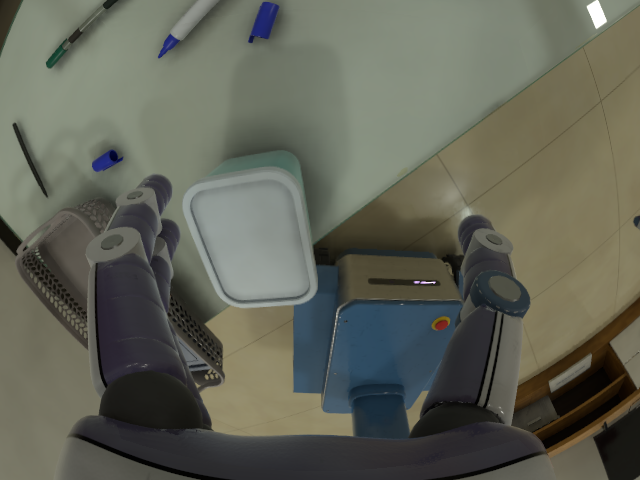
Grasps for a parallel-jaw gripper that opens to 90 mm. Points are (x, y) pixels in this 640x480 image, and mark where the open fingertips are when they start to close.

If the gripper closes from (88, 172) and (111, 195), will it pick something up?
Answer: No

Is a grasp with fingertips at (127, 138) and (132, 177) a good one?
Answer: No

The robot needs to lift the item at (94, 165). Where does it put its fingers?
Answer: [[105, 142], [117, 172]]

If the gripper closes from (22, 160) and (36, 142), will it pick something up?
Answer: Yes

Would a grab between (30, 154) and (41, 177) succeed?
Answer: No

